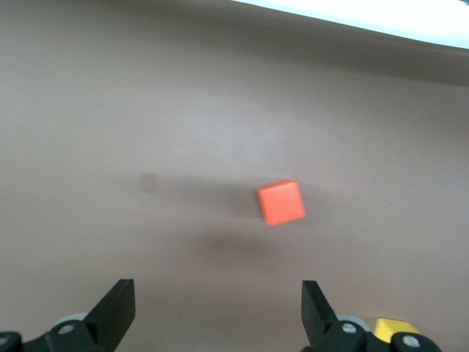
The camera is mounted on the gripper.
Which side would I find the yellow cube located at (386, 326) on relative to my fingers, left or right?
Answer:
right
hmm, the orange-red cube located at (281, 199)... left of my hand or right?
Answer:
right
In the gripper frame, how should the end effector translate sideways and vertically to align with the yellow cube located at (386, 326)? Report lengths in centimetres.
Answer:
right 23.8 centimetres / down 18.4 centimetres
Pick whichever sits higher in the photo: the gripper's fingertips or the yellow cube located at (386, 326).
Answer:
the gripper's fingertips
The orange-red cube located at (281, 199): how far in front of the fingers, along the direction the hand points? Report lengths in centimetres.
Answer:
22.2 centimetres
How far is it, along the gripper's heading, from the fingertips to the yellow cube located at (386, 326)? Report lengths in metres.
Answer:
0.249 metres
